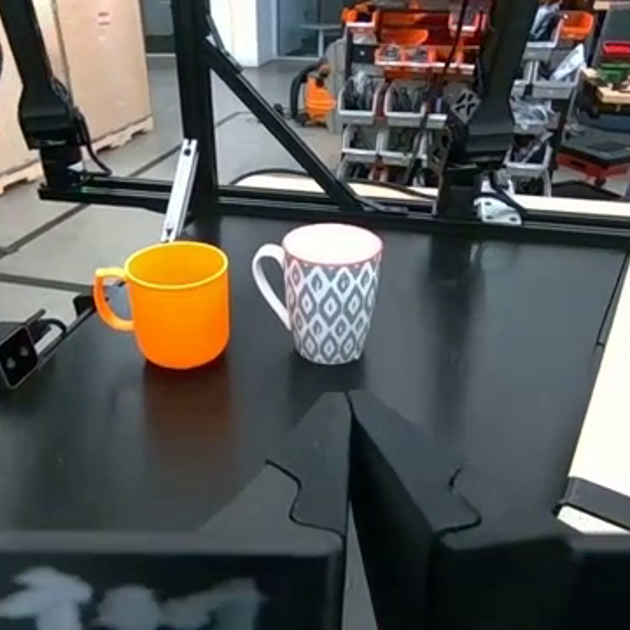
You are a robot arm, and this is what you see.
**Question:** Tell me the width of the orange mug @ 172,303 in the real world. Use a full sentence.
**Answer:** In reality, the orange mug @ 172,303 is 0.124 m wide.

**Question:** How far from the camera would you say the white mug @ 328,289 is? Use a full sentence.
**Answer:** As far as I can tell, the white mug @ 328,289 is 0.447 m from the camera.

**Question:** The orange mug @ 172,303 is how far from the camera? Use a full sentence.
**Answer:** The estimated depth of the orange mug @ 172,303 from the camera is 0.445 m.

